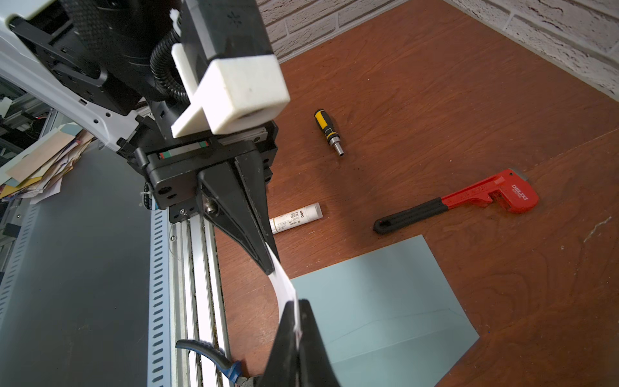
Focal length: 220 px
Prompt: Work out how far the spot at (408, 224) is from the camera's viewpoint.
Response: Approximately 13.2 inches.

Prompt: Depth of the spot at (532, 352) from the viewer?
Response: Approximately 9.8 inches.

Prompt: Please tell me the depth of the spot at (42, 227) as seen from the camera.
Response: Approximately 21.3 inches.

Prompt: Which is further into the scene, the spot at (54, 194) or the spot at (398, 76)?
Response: The spot at (54, 194).

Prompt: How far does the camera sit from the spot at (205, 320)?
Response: Approximately 13.9 inches.

